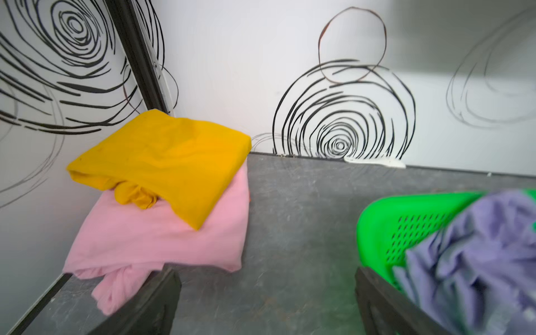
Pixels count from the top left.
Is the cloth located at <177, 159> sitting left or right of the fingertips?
left

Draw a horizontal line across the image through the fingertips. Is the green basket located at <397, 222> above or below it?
above

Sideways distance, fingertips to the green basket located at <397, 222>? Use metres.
right 0.153 m

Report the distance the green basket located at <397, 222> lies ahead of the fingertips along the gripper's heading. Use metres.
0.107 m

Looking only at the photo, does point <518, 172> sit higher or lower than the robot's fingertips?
higher

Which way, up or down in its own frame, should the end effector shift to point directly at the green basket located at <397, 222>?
down

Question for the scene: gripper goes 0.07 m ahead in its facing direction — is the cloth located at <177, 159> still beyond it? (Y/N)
Y

